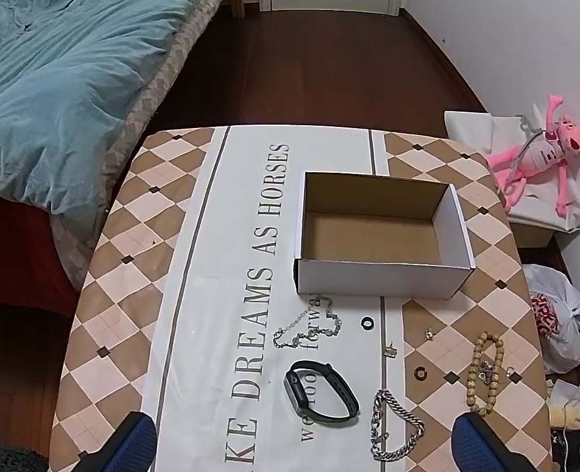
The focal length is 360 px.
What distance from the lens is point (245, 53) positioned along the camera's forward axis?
1.711 metres

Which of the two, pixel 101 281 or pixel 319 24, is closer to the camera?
pixel 101 281

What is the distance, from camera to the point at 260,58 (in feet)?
5.463

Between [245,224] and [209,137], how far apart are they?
0.653 ft

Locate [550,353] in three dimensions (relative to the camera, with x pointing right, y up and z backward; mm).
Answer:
(636, -252, -676)

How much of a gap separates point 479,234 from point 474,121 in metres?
0.733

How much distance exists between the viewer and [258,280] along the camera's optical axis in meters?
0.406

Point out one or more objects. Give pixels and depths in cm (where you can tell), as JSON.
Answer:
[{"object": "thin silver chain", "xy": [305, 325]}, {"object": "checked tablecloth", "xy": [134, 275], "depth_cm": 41.3}, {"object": "heavy silver chain", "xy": [392, 428]}, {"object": "black wristband", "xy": [321, 394], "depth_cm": 32.8}, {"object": "wooden bead bracelet", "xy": [484, 372]}, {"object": "teal duvet", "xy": [4, 104]}]

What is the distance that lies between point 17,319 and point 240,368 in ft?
3.095

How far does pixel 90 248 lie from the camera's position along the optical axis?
0.514 metres

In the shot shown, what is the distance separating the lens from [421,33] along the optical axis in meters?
1.858

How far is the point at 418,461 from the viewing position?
0.282m

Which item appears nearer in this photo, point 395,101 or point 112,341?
point 112,341

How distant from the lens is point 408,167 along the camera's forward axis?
518mm

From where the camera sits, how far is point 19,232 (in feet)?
1.613

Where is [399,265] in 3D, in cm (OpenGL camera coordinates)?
(10.7, -2.7, -34.2)

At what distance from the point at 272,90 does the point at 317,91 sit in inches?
7.33

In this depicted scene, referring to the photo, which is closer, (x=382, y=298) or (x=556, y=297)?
(x=382, y=298)
